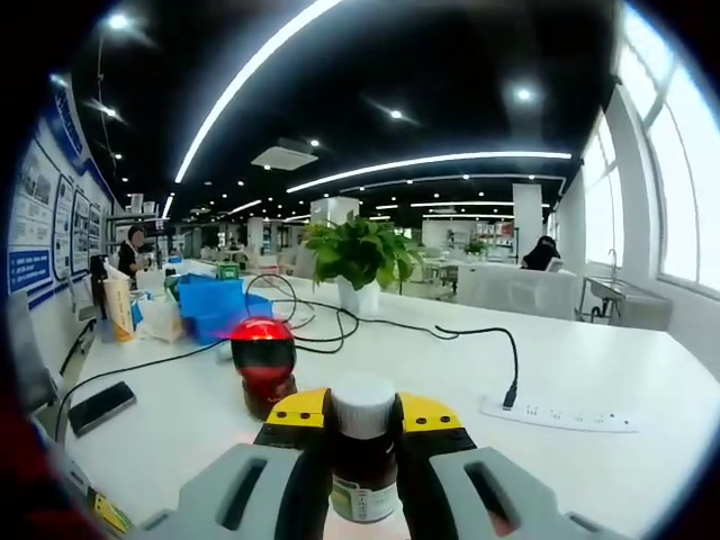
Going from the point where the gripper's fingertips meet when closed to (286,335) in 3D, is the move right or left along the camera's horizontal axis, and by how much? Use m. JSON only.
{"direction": "left", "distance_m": 0.114}

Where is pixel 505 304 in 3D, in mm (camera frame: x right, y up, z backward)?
(550, -114, -849)

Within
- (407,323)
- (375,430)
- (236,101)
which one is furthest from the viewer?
(236,101)

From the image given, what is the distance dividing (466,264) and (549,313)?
2.245 m

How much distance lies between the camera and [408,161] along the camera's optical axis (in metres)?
3.817

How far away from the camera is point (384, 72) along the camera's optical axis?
6.037 feet

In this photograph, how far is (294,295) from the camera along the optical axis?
100.6cm

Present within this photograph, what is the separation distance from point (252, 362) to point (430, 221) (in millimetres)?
5076

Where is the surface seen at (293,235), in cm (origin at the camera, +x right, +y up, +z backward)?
(-169.2, 89.3, -496.7)

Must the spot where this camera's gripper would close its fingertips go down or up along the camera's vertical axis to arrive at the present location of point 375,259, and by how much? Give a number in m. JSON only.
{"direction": "up", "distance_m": 0.104}

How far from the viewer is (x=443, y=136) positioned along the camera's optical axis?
10.075 ft

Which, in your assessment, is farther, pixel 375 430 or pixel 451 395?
pixel 451 395

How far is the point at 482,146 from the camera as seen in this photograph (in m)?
3.134

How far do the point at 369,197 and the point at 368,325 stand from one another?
493.9cm

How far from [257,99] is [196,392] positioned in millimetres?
3278

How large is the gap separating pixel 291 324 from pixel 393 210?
488.9cm

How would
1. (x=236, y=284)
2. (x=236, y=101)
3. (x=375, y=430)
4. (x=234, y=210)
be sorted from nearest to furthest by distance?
(x=375, y=430) → (x=236, y=284) → (x=236, y=101) → (x=234, y=210)

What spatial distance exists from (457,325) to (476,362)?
8.68 inches

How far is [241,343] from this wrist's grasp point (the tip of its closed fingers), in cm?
20.3

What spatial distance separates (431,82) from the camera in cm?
192.5

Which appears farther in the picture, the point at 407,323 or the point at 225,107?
the point at 225,107

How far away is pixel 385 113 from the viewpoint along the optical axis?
2.637 metres

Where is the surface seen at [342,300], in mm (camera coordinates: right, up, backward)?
(-93, -82, -789)

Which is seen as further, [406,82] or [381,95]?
[381,95]

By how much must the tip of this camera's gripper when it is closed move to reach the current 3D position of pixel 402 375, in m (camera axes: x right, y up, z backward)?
(0.047, -0.125, -0.276)

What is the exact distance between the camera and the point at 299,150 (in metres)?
3.465

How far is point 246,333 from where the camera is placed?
24.9 cm
